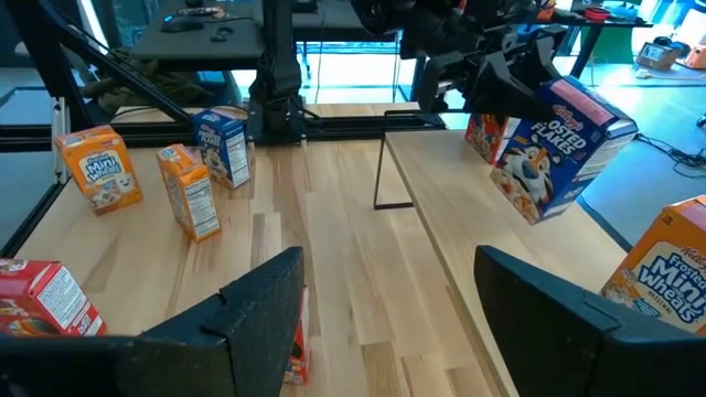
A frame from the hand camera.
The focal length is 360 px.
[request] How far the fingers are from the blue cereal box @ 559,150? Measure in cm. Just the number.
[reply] 26
